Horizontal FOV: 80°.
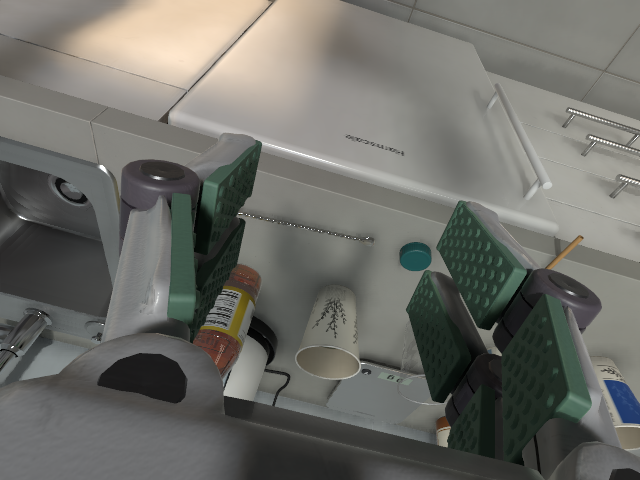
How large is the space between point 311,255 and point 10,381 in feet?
2.259

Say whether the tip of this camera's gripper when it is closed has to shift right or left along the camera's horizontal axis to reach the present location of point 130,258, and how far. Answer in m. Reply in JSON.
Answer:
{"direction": "left", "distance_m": 0.038}

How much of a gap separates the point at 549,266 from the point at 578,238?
0.167ft

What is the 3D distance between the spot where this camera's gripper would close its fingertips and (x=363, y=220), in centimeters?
34.4

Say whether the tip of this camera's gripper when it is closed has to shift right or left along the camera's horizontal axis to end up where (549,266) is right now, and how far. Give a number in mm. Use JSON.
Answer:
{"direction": "right", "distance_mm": 278}

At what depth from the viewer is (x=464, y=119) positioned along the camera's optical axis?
2.264 ft

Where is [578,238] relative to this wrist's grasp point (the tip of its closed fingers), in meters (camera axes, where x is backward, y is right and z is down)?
(-0.308, 0.290, -0.006)

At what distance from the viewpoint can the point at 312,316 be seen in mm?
528

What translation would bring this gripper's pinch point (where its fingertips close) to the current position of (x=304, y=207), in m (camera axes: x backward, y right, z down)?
(-0.338, -0.026, -0.044)

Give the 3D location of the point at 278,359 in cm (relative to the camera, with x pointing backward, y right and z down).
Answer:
(-74.1, -8.1, 23.4)

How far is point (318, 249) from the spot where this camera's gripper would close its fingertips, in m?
0.386

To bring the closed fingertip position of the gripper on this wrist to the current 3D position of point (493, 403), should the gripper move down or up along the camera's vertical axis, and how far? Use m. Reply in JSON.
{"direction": "down", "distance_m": 0.036}

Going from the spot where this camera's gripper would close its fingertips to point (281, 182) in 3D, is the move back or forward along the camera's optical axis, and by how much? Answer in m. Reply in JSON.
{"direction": "forward", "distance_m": 0.317}

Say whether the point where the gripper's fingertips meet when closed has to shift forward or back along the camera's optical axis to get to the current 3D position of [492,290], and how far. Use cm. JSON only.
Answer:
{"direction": "back", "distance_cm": 3.1}

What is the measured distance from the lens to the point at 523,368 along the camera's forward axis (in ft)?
0.252

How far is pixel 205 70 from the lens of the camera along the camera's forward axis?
0.638m

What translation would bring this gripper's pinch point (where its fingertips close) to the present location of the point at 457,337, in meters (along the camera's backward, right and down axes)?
(0.016, 0.034, 0.025)

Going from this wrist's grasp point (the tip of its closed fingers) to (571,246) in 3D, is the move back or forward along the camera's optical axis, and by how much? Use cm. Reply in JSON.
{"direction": "forward", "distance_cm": 31.6}

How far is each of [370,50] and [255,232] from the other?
0.549m

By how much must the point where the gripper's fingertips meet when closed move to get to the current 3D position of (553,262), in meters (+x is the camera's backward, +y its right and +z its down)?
(-0.337, 0.280, 0.024)
